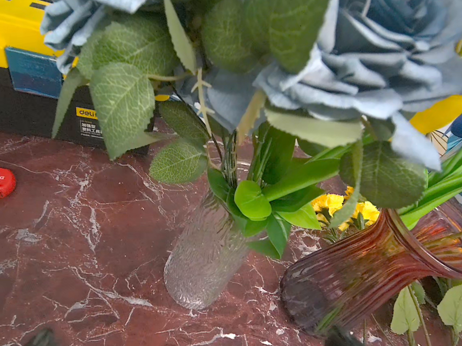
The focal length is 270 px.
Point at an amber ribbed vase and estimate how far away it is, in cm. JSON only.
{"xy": [343, 281], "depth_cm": 32.4}
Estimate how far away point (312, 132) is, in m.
0.081
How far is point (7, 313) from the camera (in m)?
0.307
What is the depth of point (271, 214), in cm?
22.4
